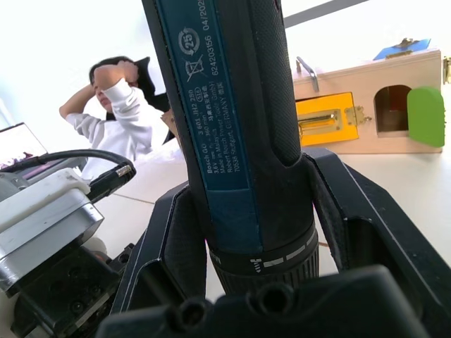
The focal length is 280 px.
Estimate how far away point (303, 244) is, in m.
0.087
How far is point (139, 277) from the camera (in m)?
0.062
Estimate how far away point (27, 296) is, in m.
0.110
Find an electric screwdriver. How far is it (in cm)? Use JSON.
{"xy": [221, 48], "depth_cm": 6.6}
